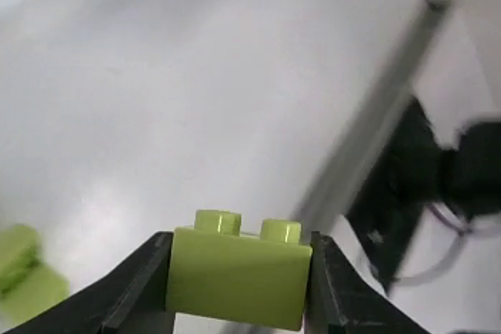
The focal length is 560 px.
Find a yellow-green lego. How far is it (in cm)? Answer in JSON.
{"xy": [229, 276], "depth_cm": 12.6}
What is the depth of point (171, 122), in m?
0.400
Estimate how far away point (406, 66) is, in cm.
66.2
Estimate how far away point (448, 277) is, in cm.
72.6
